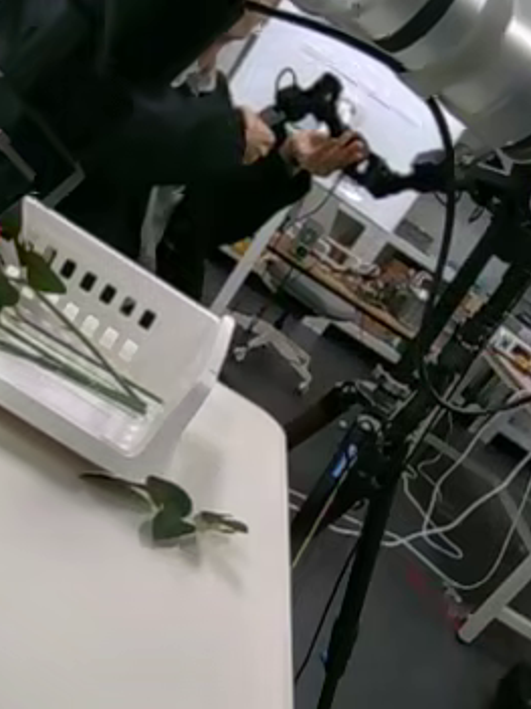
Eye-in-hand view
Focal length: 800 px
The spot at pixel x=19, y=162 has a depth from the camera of 37 cm.
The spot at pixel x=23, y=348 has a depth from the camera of 76 cm.
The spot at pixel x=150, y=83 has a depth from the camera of 40 cm.
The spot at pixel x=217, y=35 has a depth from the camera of 41 cm.
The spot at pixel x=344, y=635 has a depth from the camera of 151 cm.
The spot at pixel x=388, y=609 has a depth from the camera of 263 cm.
